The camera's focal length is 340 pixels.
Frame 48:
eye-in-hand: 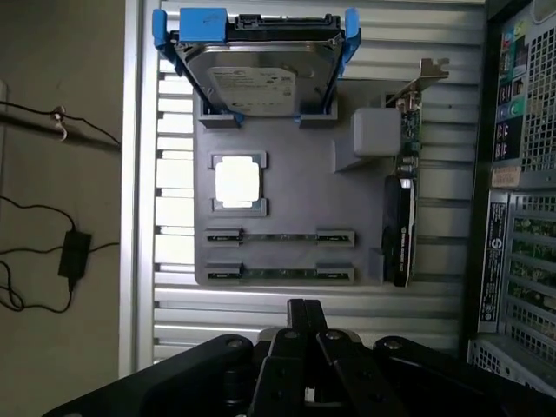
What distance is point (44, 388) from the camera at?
~124.9 centimeters.

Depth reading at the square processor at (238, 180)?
~33.4 centimeters.

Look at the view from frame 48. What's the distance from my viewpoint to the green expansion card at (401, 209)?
~27.2 centimeters.

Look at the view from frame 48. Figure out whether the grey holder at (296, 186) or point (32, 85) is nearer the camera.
The grey holder at (296, 186).

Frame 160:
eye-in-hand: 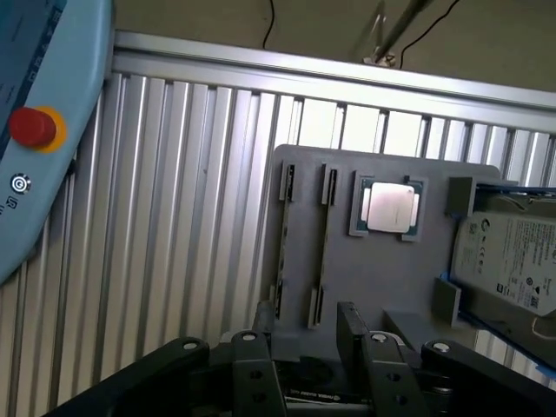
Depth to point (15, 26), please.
~26.9 centimeters.

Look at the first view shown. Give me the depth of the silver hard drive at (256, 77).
~23.8 centimeters.

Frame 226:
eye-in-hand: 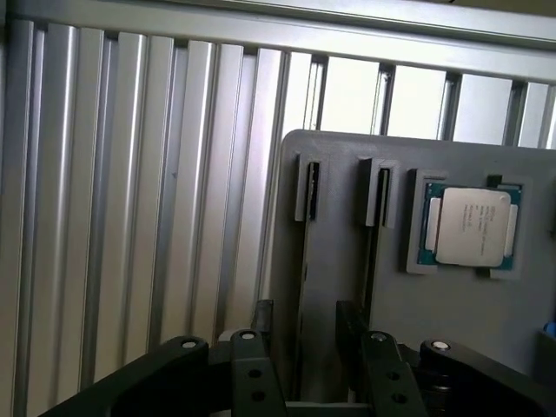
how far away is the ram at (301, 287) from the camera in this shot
~19.8 centimeters.

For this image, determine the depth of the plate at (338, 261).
~20.0 centimeters.

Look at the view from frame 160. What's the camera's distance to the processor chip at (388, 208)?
~30.0 centimeters.

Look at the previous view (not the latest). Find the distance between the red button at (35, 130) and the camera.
~25.8 centimeters.

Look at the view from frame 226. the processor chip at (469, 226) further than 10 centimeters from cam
Yes.

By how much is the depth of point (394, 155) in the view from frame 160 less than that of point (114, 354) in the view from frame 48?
91.7 centimeters.

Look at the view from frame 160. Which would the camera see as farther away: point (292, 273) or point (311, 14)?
Point (311, 14).

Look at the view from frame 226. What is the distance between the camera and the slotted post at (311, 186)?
~17.4 centimeters.

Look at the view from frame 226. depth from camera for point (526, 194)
~18.7 centimeters.

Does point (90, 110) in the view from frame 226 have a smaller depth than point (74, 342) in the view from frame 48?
Yes.

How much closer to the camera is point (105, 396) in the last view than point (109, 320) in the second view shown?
25.7 centimeters.

